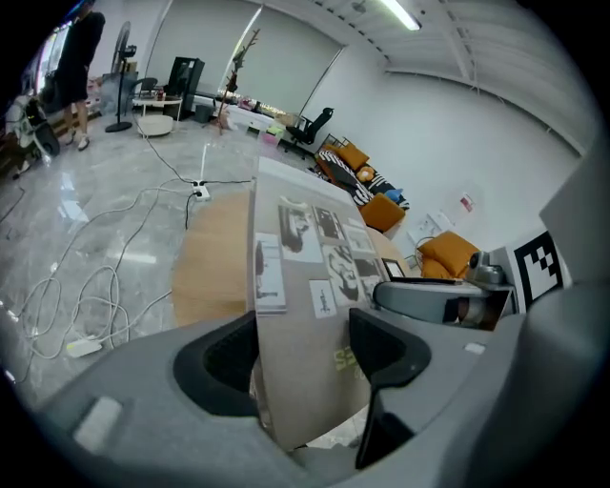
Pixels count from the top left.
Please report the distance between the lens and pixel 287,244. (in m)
0.100 metres
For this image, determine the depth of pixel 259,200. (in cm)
10.6 centimetres
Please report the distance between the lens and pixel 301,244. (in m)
0.104 metres
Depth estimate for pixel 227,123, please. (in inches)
72.6 inches
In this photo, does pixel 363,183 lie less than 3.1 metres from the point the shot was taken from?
Yep
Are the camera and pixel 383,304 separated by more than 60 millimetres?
Yep
